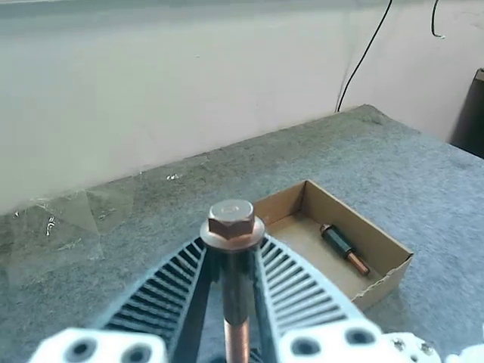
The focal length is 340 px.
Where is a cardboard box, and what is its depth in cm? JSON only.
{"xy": [293, 213], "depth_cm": 45.4}
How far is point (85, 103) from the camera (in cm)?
43.5
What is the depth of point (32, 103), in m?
0.402
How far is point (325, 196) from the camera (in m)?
0.414
